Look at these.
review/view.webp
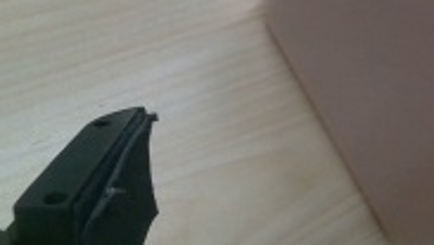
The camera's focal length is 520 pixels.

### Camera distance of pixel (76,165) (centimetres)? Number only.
8.1

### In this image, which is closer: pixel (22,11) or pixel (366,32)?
pixel (366,32)

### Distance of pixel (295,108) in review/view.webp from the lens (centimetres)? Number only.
23.7

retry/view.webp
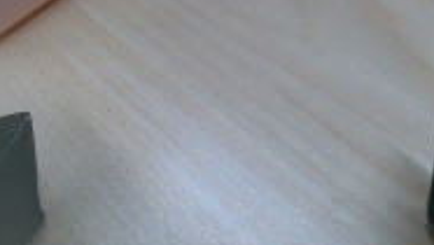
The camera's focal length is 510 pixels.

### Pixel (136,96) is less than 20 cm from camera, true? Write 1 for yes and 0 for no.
1

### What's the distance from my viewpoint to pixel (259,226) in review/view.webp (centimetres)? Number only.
22.2

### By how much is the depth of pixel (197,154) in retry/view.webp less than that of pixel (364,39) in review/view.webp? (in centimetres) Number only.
6.5

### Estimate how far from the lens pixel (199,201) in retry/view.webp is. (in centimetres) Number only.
10.6

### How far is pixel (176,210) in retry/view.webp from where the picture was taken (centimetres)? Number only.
10.5

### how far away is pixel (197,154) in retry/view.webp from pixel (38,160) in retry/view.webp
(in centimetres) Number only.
3.5

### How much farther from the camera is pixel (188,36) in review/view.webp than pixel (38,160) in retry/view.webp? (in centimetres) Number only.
12.8

